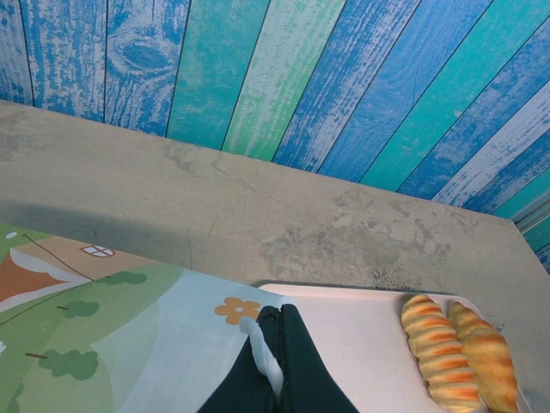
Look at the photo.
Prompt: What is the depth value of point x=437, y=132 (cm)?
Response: I'd estimate 60.9 cm.

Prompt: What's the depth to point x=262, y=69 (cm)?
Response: 49.3 cm or so.

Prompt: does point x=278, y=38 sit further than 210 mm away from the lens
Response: Yes.

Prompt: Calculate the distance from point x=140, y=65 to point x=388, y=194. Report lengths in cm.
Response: Approximately 49.1 cm.

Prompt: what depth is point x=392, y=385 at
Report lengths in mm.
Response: About 402 mm from the camera.

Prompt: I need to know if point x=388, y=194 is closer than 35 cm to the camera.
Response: No.

